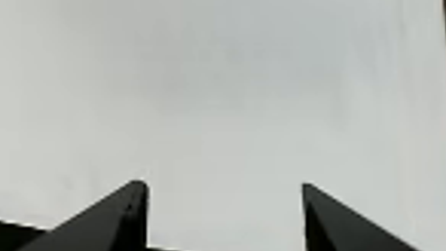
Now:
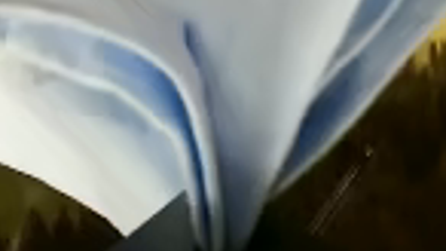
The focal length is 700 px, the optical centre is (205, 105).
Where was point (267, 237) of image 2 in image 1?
on the gripper
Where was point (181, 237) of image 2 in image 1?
on the gripper
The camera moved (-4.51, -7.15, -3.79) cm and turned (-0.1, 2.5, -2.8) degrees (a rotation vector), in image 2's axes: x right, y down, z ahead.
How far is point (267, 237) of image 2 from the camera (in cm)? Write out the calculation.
Match in image 1: it moves with the camera, so can't triangulate
Depth by eye: about 13.2 cm
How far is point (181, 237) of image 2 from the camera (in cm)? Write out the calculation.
Match in image 1: it moves with the camera, so can't triangulate
Depth by eye: about 13.3 cm
